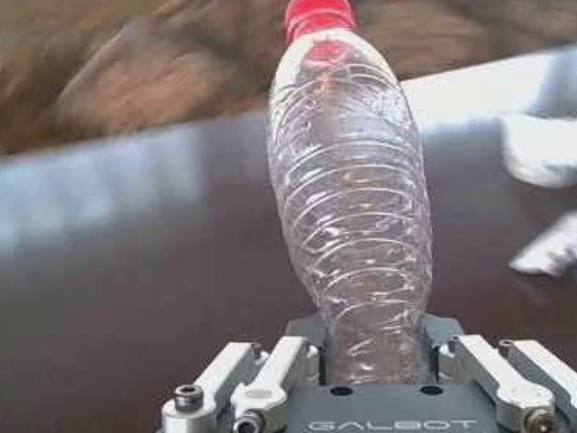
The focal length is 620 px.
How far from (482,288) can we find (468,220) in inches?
2.98

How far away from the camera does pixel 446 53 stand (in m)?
1.45

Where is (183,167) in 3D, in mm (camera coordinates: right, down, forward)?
(-93, -44, 555)

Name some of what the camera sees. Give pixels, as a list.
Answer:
- clear bottle (351, 218)

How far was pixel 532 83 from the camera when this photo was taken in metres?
0.63

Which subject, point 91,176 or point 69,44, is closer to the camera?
point 91,176

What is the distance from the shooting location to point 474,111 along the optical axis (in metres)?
0.59

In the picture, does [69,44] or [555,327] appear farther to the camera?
[69,44]

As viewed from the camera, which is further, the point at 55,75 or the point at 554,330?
the point at 55,75

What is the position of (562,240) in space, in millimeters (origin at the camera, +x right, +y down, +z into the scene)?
(194, 17, 420)

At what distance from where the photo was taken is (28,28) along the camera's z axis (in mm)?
1527

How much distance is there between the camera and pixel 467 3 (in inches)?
60.66

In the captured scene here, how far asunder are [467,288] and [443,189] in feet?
0.39

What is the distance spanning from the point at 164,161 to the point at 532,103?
35.9cm

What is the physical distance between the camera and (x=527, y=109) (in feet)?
1.89

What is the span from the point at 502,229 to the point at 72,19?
56.50 inches

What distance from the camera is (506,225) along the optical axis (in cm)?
44.2

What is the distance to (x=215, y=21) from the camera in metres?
1.50
